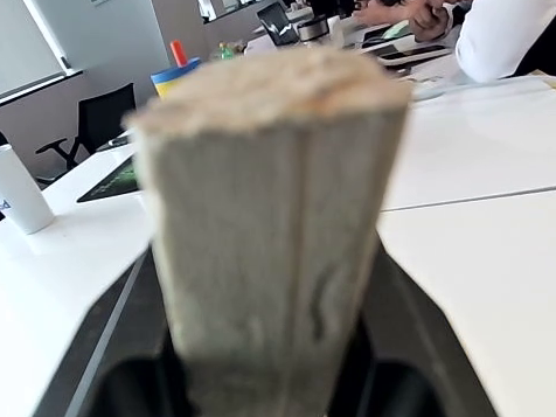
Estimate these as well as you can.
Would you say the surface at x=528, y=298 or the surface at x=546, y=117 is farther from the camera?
the surface at x=546, y=117
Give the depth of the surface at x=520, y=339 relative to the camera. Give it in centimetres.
around 25.4 cm
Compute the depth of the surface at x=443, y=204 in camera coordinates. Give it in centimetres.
around 39.7 cm
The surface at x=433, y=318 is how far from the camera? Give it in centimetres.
around 6.3 cm
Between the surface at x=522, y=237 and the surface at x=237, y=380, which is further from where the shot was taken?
the surface at x=522, y=237
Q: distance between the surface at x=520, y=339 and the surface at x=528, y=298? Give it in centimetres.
around 3.8 cm
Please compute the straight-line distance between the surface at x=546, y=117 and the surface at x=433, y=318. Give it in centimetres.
around 55.1 cm
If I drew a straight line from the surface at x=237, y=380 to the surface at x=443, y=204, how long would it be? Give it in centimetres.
around 38.5 cm
